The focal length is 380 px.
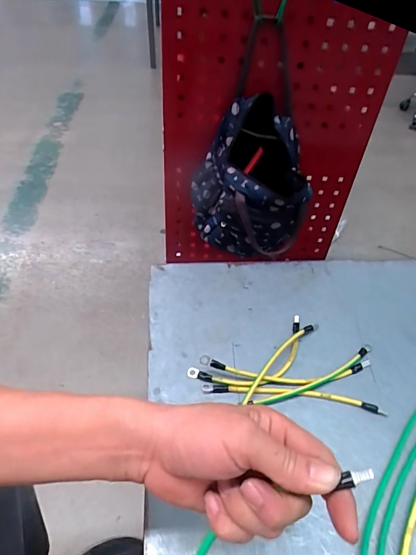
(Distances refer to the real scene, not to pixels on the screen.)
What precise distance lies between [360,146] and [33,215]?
1.12 m

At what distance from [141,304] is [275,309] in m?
0.61

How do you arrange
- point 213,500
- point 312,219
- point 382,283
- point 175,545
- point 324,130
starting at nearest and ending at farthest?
1. point 213,500
2. point 175,545
3. point 382,283
4. point 324,130
5. point 312,219

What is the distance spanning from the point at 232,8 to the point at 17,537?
0.84m

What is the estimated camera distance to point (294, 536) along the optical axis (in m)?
0.37

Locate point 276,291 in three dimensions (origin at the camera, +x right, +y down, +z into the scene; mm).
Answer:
(110, 23, 609)

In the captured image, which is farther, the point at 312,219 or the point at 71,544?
the point at 312,219

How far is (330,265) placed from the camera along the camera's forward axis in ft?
2.21

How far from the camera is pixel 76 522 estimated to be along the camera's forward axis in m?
0.74

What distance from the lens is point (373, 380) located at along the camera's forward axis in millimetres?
505

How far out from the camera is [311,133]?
770mm

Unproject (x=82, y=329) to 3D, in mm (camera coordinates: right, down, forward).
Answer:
(-345, 143, 1045)

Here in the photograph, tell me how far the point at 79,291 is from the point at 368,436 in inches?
36.61

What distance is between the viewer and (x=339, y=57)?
0.69 m

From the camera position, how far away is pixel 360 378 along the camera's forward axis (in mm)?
507

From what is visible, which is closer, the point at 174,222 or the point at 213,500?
the point at 213,500

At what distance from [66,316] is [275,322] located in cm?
71.1

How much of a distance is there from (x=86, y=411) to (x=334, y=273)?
0.51m

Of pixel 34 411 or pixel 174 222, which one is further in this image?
pixel 174 222

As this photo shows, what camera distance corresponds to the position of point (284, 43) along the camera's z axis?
0.70 meters

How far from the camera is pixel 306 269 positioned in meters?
0.65

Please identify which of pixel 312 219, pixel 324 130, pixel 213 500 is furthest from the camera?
pixel 312 219

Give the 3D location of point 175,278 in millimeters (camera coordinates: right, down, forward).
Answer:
(-53, 2, 623)
